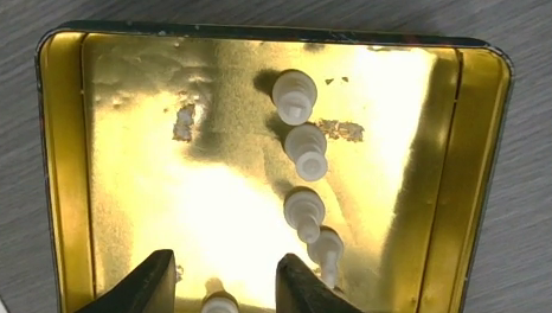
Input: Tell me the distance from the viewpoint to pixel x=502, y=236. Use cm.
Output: Around 26.0 centimeters.
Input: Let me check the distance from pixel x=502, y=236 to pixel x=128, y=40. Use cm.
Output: approx 20.2 centimeters
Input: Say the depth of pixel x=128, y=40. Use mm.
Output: Roughly 229 millimeters from the viewpoint.
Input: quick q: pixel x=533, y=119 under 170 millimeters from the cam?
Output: No.
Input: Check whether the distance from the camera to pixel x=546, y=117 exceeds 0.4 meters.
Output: No.
